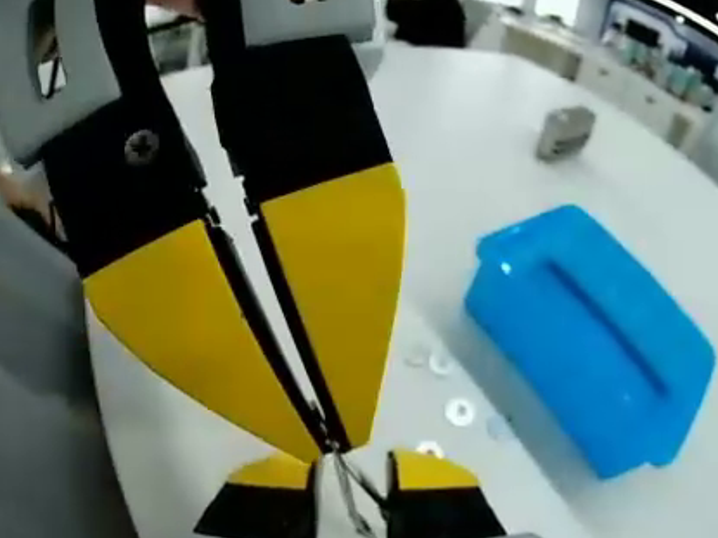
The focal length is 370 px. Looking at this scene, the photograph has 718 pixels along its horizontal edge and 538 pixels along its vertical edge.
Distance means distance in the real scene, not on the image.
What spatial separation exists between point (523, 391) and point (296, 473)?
6.59 inches

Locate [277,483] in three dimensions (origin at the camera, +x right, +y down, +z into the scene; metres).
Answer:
(-0.018, 0.049, 0.073)

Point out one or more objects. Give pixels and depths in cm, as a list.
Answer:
- blue container (589, 331): 23.1 cm
- white table (519, 192): 35.1 cm

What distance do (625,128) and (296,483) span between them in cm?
92.8

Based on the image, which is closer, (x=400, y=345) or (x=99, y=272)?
(x=99, y=272)

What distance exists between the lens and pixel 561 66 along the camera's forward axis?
102.71 inches

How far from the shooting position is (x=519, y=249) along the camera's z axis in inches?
9.33

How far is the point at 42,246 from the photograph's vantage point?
193 millimetres

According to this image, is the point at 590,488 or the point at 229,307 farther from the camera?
the point at 590,488

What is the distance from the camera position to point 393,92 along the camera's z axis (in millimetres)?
518

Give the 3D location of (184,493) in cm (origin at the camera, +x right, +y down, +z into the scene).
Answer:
(-8.4, 11.0, 14.0)

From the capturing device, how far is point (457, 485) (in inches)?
3.07

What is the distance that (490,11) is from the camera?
1.523 m

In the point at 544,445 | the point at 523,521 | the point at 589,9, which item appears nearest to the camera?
the point at 523,521

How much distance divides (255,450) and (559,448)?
169mm

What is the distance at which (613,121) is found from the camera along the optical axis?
0.648m

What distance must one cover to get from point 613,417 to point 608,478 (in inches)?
1.95

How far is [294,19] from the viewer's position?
0.149ft
